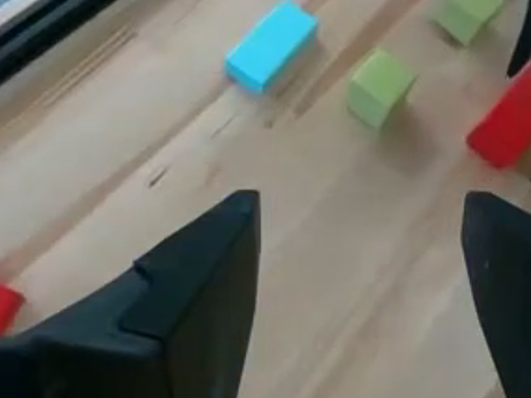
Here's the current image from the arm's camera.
(1) If someone who confuses left with right were asked to point at the object on the right here, which would they point at, the teal block near column 265, row 53 or the yellow-green block near column 381, row 80?
Solution: The teal block
(2) If you crop this photo from the top edge downward, is the teal block near column 265, row 53 the last of the two to be cut away, compared with the red block near column 509, row 127?
Solution: No
(3) Shove the yellow-green block near column 381, row 80 toward the teal block near column 265, row 53: does it go left or right in this picture?
Solution: Left
(4) Suppose the left side of the image were blacked out. Would the red block near column 509, row 127 be hidden?
Solution: No
